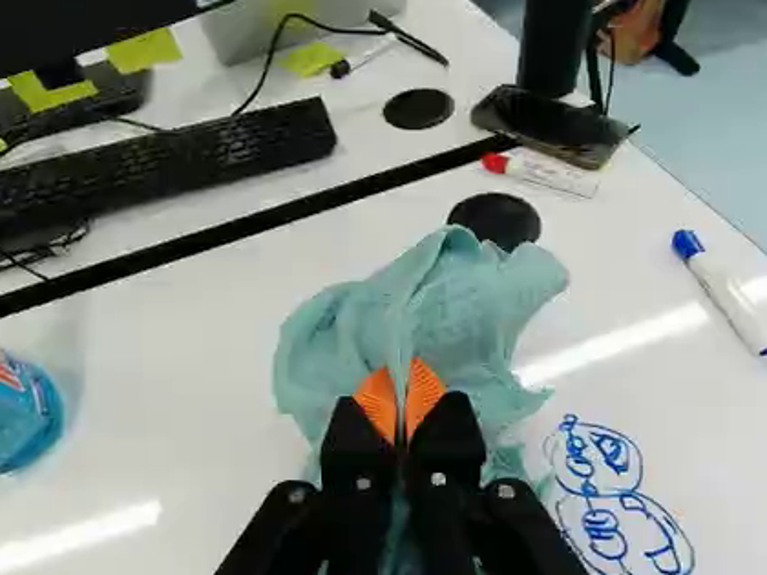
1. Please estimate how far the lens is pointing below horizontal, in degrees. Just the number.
52
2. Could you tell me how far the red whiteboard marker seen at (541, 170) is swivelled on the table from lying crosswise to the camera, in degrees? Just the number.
32
